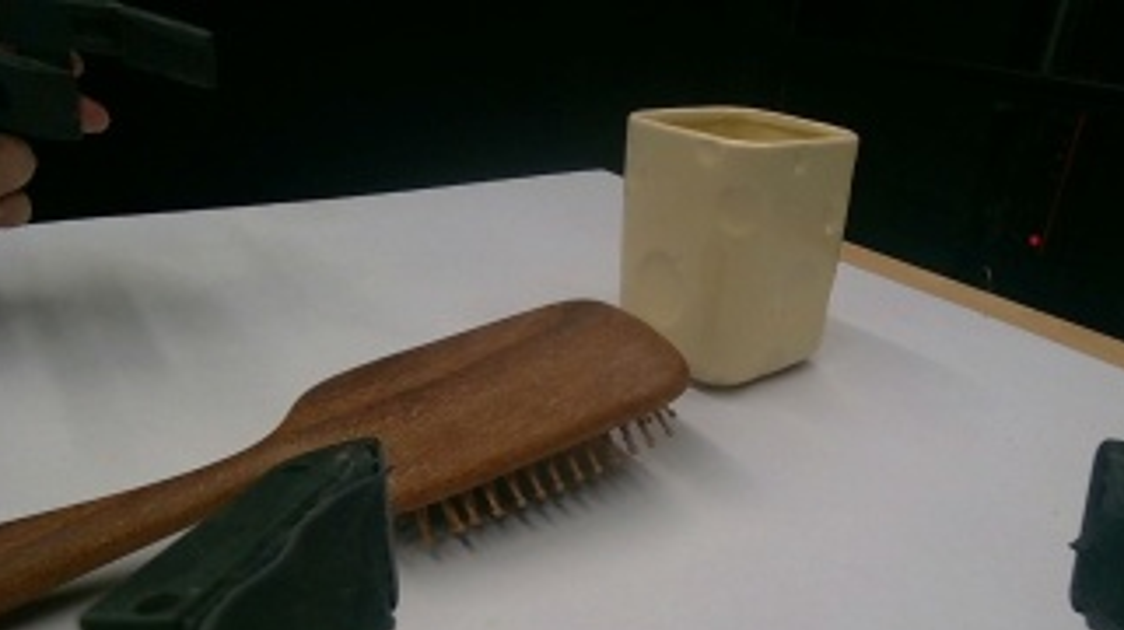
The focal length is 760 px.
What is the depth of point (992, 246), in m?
1.897
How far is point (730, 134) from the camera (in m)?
0.371
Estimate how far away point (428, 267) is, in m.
0.462
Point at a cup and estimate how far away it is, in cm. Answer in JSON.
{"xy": [737, 173], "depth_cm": 29.4}
